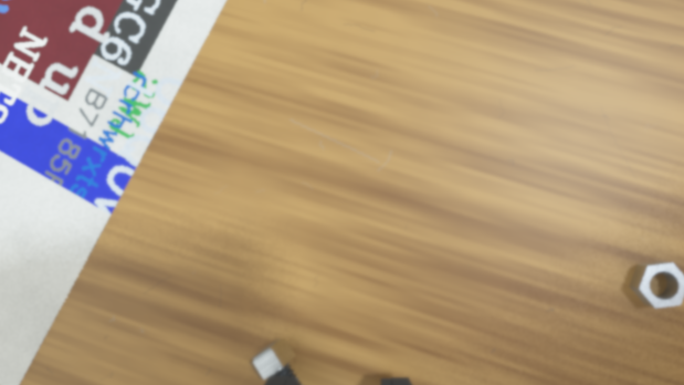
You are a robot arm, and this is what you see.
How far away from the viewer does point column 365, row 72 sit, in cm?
about 12.8 cm
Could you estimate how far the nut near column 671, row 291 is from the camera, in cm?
about 11.7 cm
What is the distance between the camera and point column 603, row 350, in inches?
about 4.7 in
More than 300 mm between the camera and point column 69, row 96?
no
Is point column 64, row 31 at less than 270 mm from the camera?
yes
